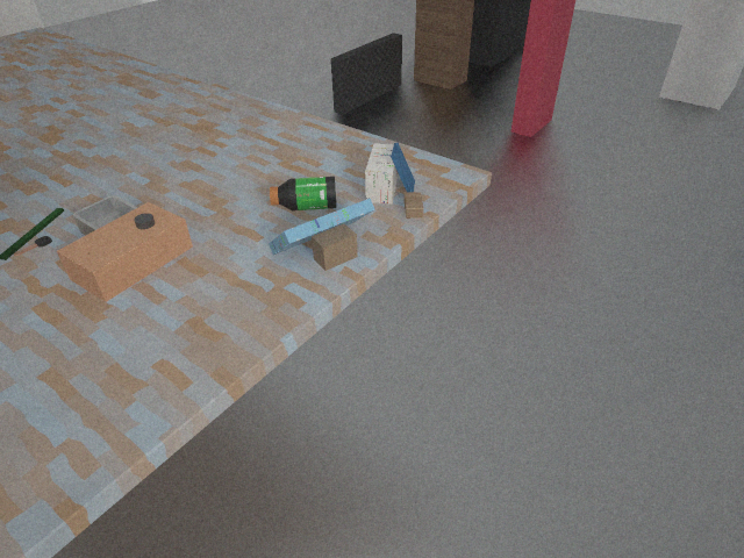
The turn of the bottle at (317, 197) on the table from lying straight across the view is 5°.
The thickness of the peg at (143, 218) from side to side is 1.0 inches.
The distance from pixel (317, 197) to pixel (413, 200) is 6.1 inches.
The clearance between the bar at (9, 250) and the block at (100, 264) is 5.0 inches.
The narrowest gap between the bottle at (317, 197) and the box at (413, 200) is 4.4 inches.
